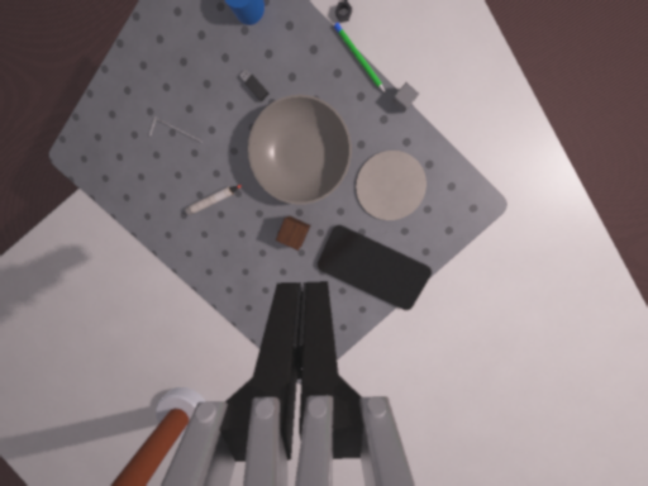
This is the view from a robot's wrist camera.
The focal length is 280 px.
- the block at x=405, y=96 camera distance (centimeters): 35
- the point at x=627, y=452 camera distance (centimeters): 44
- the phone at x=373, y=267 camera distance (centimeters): 42
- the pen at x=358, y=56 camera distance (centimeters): 36
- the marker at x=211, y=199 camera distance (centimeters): 42
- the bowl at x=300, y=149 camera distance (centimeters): 40
